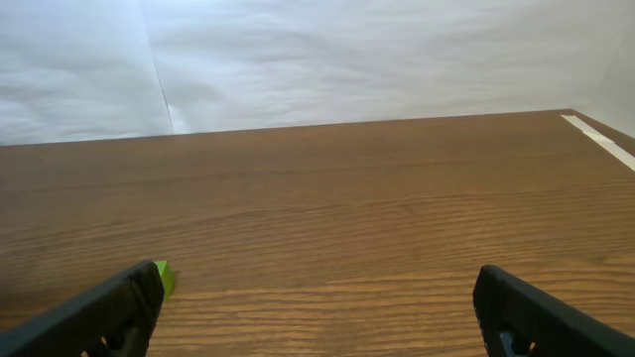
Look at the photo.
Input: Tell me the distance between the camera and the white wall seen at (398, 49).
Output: 56.1 centimeters
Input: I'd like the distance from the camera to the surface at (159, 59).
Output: 54.6 centimeters
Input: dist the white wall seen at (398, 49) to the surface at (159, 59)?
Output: 41.0 centimeters
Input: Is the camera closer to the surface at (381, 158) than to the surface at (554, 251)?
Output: nope
